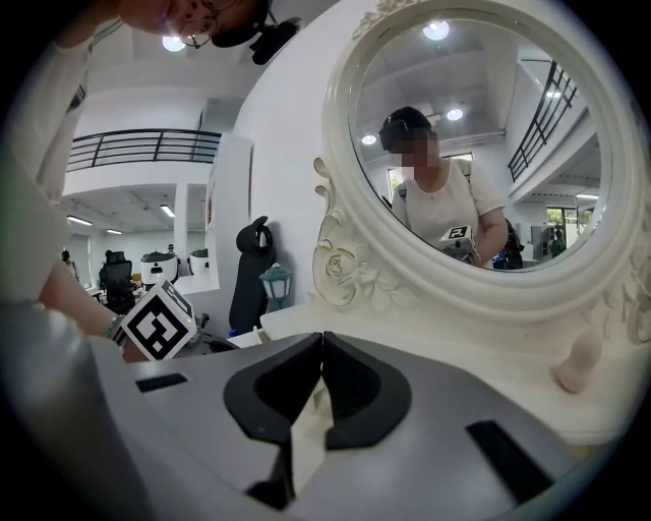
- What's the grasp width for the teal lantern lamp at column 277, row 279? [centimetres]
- 7.6 centimetres
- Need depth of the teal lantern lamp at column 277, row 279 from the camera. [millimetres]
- 336 millimetres
